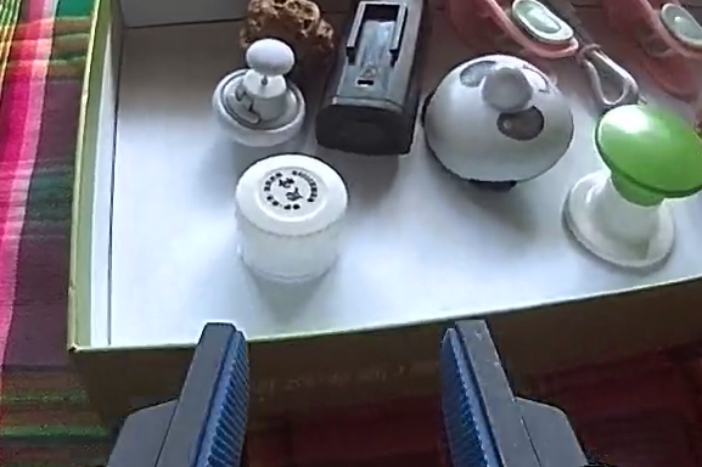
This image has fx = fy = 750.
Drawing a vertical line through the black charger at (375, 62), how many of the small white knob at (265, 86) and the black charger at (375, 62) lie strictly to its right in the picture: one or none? none
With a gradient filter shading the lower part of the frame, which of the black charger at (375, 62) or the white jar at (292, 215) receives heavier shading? the white jar
